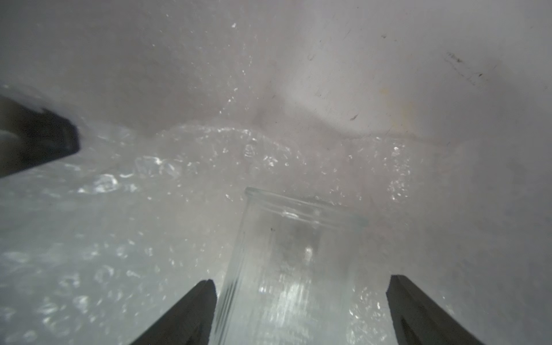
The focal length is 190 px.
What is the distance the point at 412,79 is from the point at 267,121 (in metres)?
0.107

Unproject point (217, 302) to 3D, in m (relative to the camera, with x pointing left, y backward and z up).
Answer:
(0.047, -0.138, -0.084)

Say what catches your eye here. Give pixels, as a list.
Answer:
- clear ribbed vase (293, 254)

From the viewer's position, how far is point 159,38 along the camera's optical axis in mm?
137

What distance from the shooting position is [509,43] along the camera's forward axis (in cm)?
13.8

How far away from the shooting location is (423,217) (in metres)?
0.133

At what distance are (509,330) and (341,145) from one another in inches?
6.41

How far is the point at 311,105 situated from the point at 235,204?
3.36 inches

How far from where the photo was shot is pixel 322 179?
136 millimetres

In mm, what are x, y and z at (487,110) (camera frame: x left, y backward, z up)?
(-143, -135, 44)

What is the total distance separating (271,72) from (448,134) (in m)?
0.131

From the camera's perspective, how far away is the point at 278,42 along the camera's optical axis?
0.139 m

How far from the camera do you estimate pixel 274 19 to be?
0.456 feet

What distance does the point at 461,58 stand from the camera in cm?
13.8

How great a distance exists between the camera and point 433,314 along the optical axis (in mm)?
66
